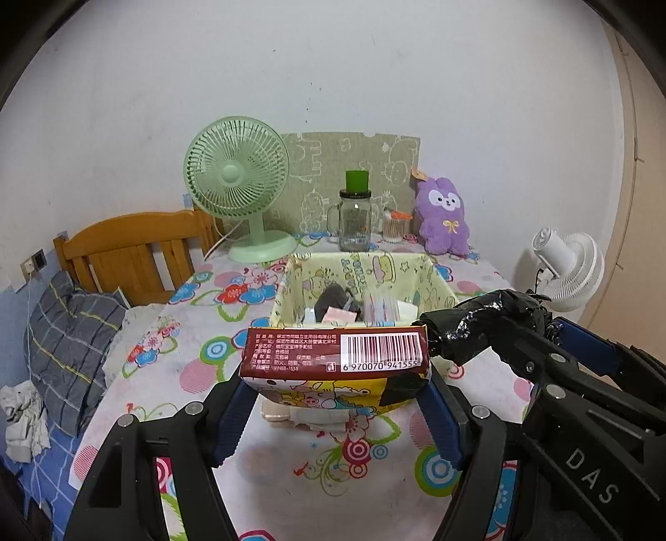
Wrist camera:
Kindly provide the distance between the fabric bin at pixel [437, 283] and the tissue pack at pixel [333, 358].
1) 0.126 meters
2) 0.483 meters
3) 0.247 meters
3
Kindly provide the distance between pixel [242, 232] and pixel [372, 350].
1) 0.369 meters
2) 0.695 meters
2
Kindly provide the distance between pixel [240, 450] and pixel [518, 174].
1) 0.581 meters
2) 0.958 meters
2
